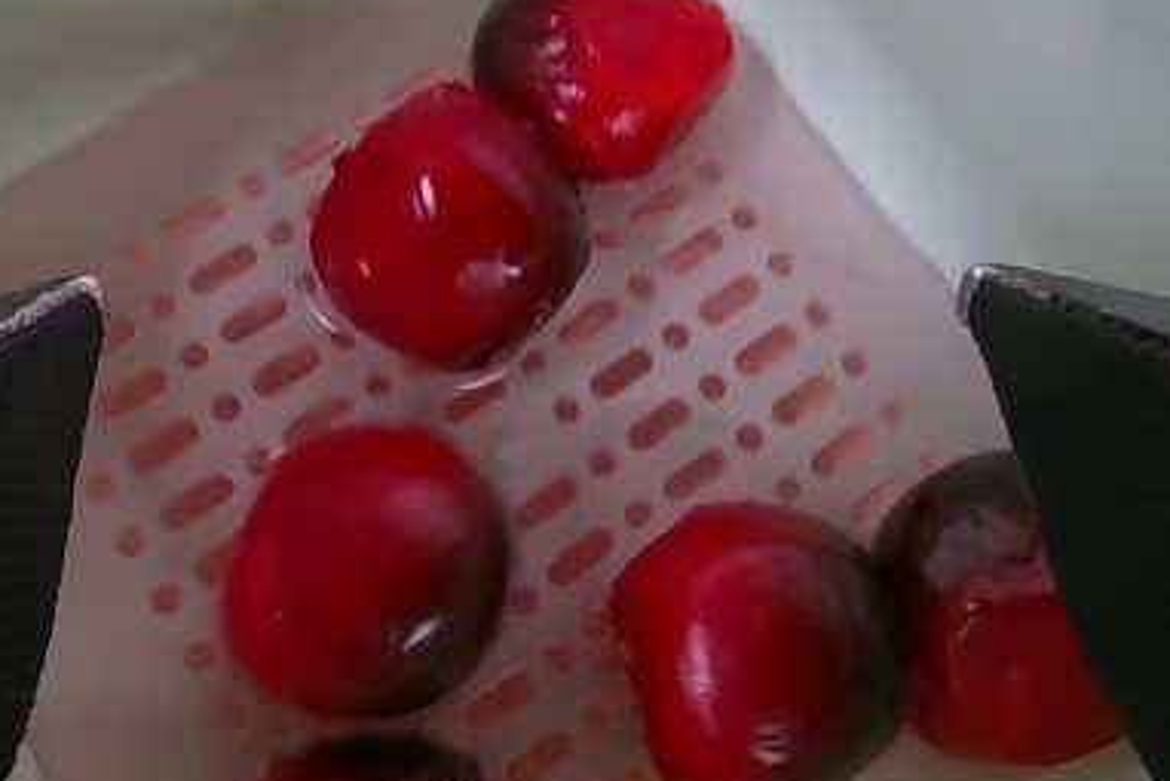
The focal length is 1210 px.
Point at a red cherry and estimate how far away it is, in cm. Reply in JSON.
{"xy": [751, 620], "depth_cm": 12.3}
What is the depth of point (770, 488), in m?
0.147
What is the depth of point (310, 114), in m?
0.154
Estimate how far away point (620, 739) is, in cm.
13.7
